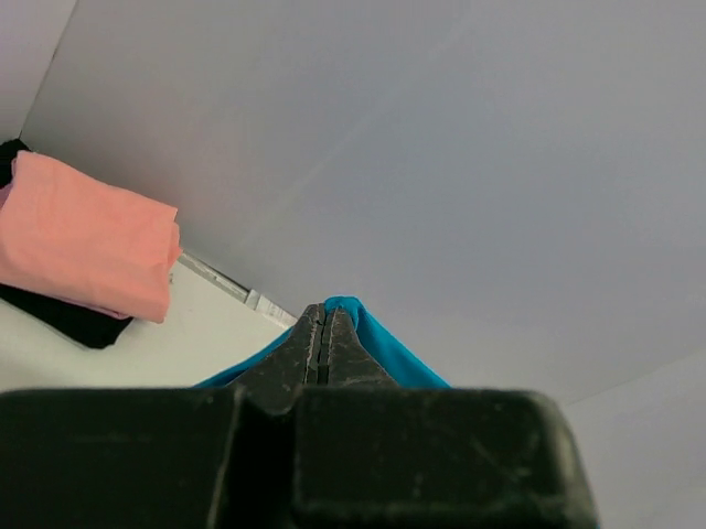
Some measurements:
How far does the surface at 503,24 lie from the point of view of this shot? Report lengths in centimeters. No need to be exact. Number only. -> 54
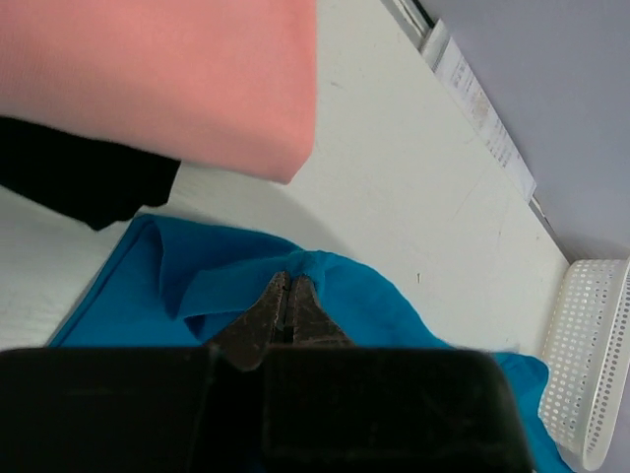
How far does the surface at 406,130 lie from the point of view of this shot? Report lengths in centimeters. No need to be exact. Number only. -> 33
